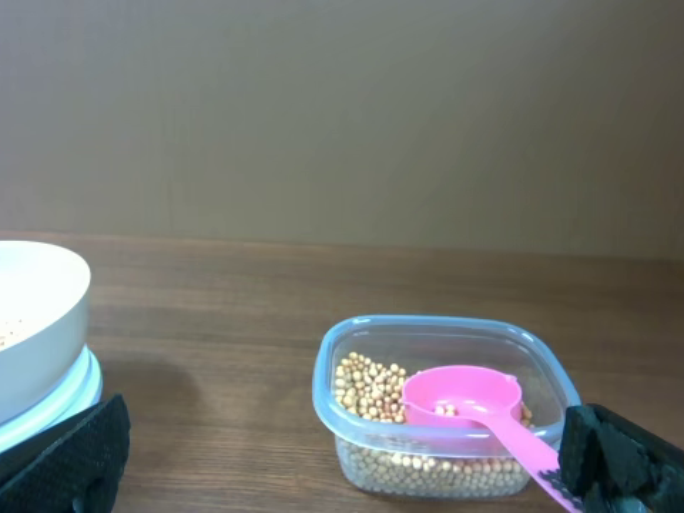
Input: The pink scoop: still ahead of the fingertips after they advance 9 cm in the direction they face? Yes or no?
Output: Yes
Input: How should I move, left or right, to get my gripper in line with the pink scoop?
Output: Right
